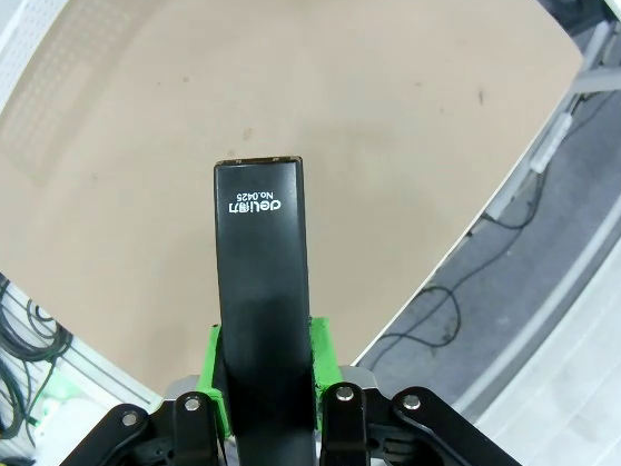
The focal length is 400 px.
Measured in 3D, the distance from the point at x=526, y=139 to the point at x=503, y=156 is 0.034 metres.
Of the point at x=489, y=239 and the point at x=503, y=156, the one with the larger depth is the point at x=489, y=239.
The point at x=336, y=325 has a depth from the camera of 0.398 metres.
